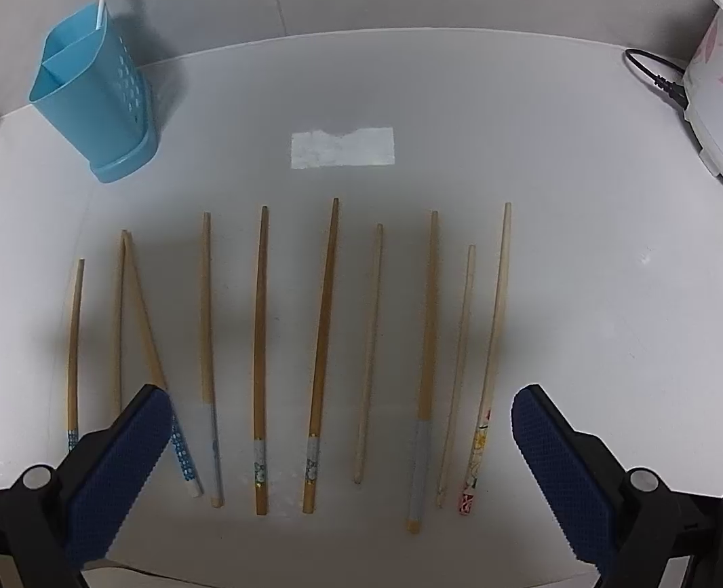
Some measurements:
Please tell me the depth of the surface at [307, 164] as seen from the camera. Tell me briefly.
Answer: 35.4 cm or so.
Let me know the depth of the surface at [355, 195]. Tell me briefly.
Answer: Maybe 33.9 cm.
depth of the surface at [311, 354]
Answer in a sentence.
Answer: It's 29.6 cm away.
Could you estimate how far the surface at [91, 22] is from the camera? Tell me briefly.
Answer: 31.1 cm.
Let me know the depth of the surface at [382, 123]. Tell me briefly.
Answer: 36.6 cm from the camera.
